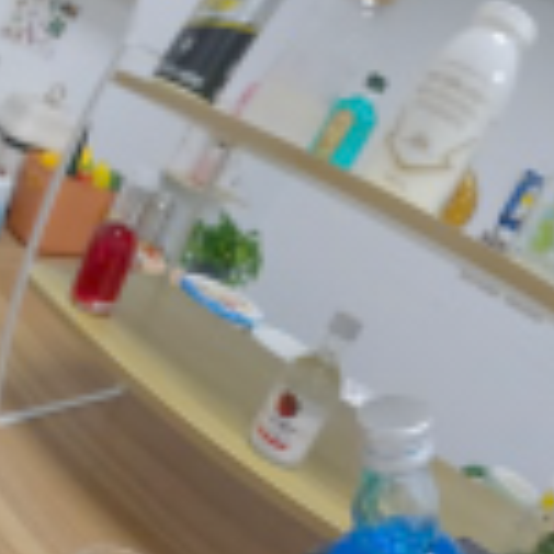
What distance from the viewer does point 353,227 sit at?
213.8cm

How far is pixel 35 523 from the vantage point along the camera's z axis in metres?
0.31

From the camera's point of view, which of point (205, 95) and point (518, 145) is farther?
point (518, 145)

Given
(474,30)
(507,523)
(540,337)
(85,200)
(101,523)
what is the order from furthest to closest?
(540,337) → (85,200) → (101,523) → (507,523) → (474,30)

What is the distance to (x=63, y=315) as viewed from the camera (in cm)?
32.9

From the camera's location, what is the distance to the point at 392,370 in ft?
6.68

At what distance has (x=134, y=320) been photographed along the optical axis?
37.8 centimetres

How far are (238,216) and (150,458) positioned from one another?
69.31 inches

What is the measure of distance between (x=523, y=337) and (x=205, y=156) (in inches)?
57.07

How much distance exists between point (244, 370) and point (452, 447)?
182.5 cm

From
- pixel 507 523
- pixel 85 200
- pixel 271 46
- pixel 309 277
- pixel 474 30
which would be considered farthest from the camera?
pixel 309 277

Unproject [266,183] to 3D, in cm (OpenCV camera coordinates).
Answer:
(-6.1, -42.7, 218.1)

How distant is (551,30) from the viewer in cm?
180.0

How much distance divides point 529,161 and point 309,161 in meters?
1.94

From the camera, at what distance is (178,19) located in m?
1.22

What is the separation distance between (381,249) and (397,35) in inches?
42.72

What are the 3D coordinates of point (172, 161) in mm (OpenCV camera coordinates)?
(-364, -388, 1572)

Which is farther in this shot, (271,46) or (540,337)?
(540,337)

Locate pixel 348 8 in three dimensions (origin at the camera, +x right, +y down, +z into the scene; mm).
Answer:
(36, -173, 270)

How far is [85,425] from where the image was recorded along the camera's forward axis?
46.4 centimetres

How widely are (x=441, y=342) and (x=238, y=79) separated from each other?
4.417ft

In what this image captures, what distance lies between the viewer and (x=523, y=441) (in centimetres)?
177.0

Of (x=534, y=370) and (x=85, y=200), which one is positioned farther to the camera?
(x=534, y=370)
